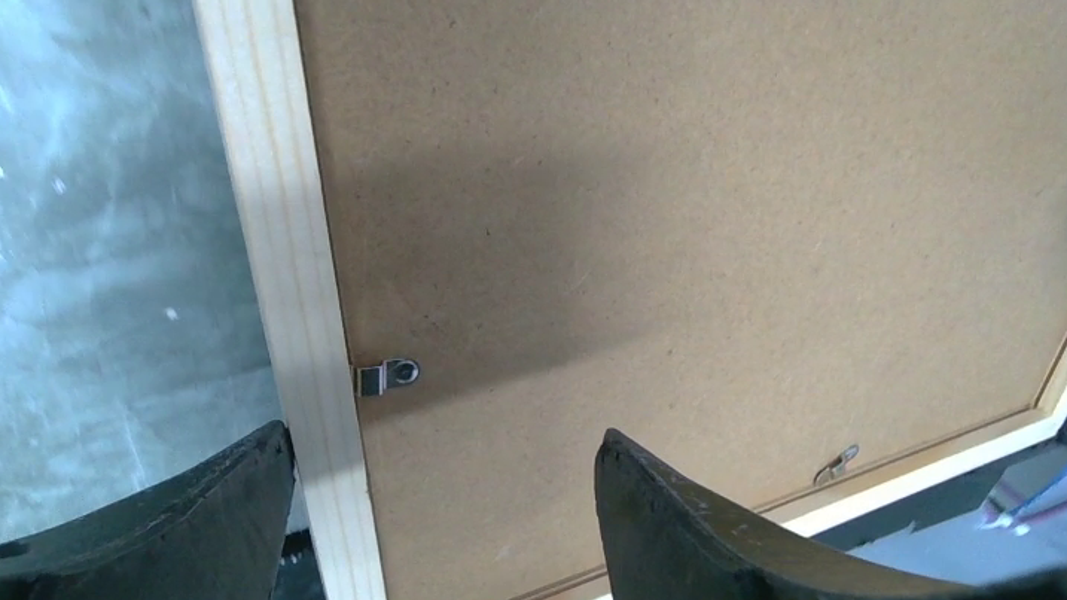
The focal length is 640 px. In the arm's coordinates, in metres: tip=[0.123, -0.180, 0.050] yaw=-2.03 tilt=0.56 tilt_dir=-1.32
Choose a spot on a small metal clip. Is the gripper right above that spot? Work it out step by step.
Small metal clip: at (395, 372)
Going straight down, the gripper lands at: (402, 371)
Gap right in the picture ~ -0.001 m
Gap up in the picture ~ 0.000 m
Picture right, in the arm's axes = (cos(yaw), sin(yaw)) = (cos(-2.03), sin(-2.03)) = (-0.443, -0.896)
Picture up, in the arm's axes = (-sin(yaw), cos(yaw)) = (0.896, -0.443)
Move = gap right * picture right + gap up * picture up = -0.001 * (-0.443, -0.896) + 0.000 * (0.896, -0.443) = (0.000, 0.001) m
Target = tip + move = (0.123, -0.180) + (0.000, 0.001) = (0.123, -0.179) m
Distance to move = sqrt(0.000**2 + 0.001**2) = 0.001 m
Lined up (within 0.02 m)? 0.001 < 0.02, so yes
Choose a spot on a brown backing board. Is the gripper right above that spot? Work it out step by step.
Brown backing board: at (715, 227)
Going straight down, the gripper lands at: (402, 371)
Gap right in the picture ~ 0.100 m
Gap up in the picture ~ 0.028 m
Picture right, in the arm's axes = (cos(yaw), sin(yaw)) = (cos(-2.03), sin(-2.03)) = (-0.443, -0.896)
Picture up, in the arm's axes = (-sin(yaw), cos(yaw)) = (0.896, -0.443)
Move = gap right * picture right + gap up * picture up = 0.100 * (-0.443, -0.896) + 0.028 * (0.896, -0.443) = (-0.019, -0.102) m
Target = tip + move = (0.123, -0.180) + (-0.019, -0.102) = (0.104, -0.282) m
Distance to move = sqrt((-0.019)**2 + (-0.102)**2) = 0.104 m
Lined up (within 0.02 m)? 0.104 >= 0.02, so no
